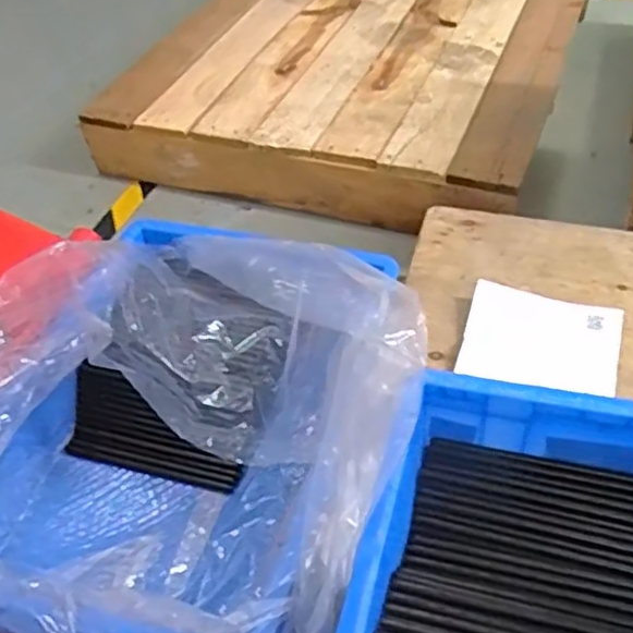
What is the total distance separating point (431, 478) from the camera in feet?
1.95

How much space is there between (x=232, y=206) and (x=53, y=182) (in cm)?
35.1

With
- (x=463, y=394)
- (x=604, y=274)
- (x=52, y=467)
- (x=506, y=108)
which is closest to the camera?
(x=463, y=394)

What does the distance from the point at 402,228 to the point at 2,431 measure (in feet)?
2.06

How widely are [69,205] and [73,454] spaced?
0.60 m

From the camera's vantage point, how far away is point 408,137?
1045 mm

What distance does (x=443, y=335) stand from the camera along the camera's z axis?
0.77 metres

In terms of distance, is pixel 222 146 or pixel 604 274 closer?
pixel 604 274

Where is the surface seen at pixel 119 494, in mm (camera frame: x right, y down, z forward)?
(-187, 168, 702)

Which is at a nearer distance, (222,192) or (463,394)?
(463,394)

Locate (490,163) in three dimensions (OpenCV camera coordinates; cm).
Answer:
(24.3, -21.2, 98.7)

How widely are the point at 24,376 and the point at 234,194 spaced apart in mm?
584

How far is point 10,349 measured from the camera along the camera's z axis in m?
0.64

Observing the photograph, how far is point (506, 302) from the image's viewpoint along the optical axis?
754mm

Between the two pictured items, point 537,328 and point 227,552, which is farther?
point 537,328

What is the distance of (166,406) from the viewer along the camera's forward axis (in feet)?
2.07

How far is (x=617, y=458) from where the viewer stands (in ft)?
1.91

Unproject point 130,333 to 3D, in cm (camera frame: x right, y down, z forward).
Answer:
(-15.8, 1.4, 62.1)

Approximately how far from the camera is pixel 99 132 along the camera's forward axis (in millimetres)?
1183

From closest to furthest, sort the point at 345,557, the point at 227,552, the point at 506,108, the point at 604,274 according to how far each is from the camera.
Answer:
the point at 345,557 < the point at 227,552 < the point at 604,274 < the point at 506,108

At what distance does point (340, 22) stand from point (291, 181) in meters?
0.43

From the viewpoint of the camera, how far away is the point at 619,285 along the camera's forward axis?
0.78 meters

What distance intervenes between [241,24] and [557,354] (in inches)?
36.96
